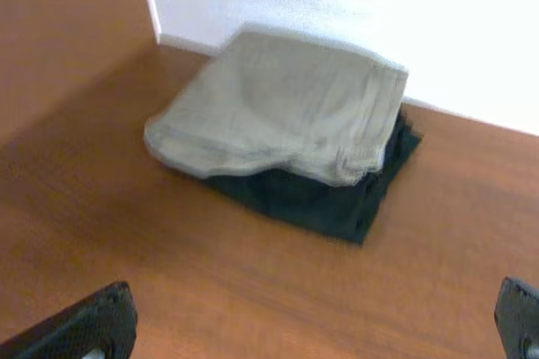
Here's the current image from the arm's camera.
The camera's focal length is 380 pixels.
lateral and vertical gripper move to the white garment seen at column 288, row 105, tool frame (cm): left 4.1, down 7.1
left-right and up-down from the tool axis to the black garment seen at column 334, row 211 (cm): right 1.7, down 15.5
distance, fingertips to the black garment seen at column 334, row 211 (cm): 32.6
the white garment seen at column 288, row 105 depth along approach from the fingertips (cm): 41.4
